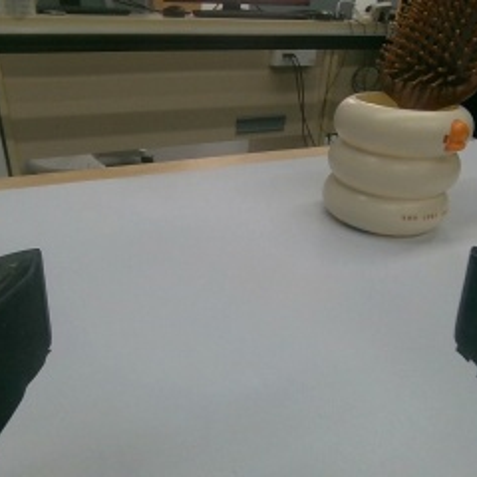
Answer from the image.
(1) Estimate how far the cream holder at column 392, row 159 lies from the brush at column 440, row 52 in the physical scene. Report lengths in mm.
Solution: Somewhere around 85 mm.
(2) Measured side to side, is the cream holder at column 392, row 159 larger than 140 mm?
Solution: No.
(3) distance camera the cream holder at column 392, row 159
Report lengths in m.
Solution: The cream holder at column 392, row 159 sits about 0.315 m away.
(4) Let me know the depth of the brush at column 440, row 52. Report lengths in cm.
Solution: The camera is 31.1 cm from the brush at column 440, row 52.
